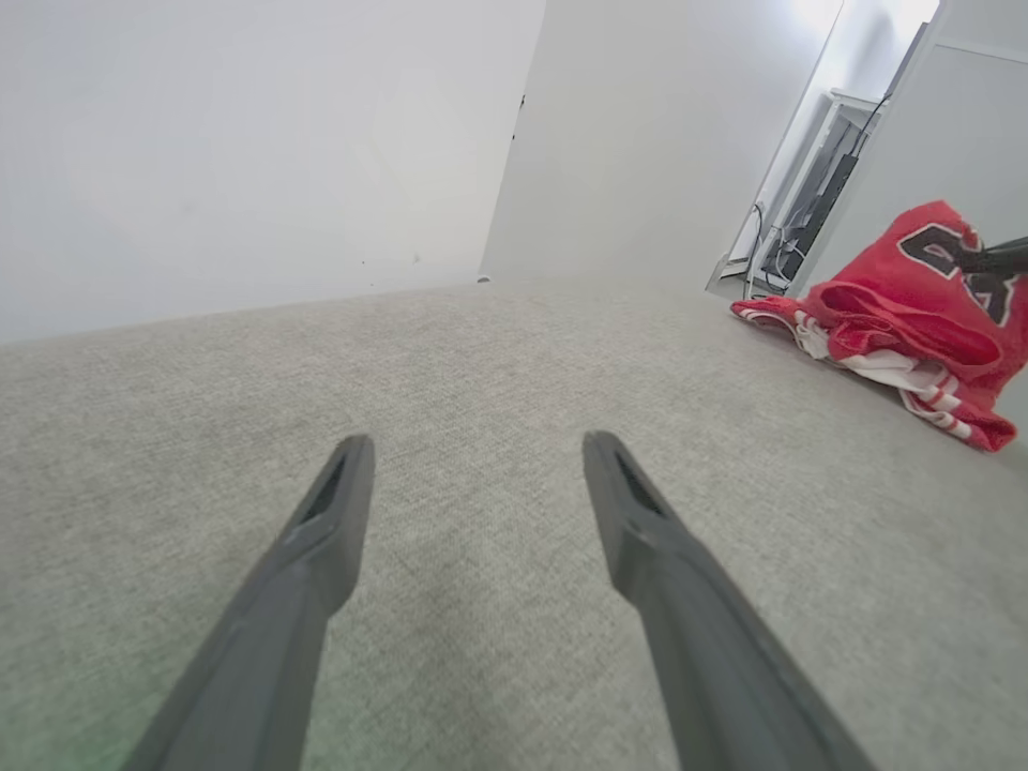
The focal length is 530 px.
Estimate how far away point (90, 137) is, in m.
0.294
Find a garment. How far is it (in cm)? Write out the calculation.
Location: (936, 330)
Edges: (869, 378), (959, 216)
Size in pixels = √((959 − 869)² + (378 − 216)²) = 185 px
Actual size ≈ 11.8 cm
Distance = focal length × actual size ÷ size in pixels = 530 × 11.8 ÷ 185 = 33.8 cm
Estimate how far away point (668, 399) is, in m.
0.241
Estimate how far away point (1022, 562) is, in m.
0.194
